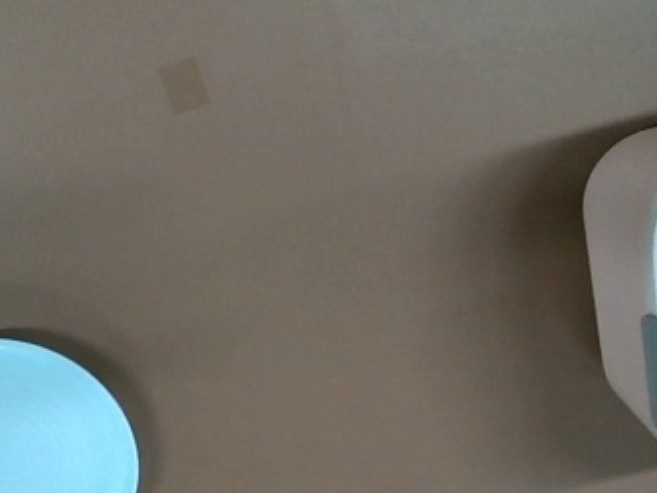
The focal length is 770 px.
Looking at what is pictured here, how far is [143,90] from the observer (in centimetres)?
47.3

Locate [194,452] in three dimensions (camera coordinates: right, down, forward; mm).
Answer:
(-95, 146, 532)

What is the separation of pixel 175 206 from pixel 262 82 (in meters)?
0.096

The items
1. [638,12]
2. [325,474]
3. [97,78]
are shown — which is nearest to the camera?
[97,78]

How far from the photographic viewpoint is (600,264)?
48.5 centimetres

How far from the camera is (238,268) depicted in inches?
19.91

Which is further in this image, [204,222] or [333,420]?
[333,420]

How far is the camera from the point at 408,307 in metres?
0.527

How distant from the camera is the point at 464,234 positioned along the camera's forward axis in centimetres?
52.0

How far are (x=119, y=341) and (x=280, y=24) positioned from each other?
230 millimetres

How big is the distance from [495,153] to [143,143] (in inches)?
8.88

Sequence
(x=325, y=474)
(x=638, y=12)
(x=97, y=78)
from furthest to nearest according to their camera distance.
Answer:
(x=325, y=474) > (x=638, y=12) > (x=97, y=78)

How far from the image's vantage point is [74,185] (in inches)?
18.90

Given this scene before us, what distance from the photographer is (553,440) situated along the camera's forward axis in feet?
1.849

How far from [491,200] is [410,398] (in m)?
0.147

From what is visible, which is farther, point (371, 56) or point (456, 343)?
point (456, 343)

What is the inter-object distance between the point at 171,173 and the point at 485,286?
223mm

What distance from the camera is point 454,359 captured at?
0.540 m

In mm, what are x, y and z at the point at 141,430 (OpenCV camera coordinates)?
(-132, 129, 524)

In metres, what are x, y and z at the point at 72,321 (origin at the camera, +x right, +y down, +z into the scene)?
(-0.172, 0.050, 0.500)

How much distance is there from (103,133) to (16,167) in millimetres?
60

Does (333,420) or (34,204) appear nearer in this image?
(34,204)

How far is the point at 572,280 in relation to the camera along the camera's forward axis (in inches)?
21.13
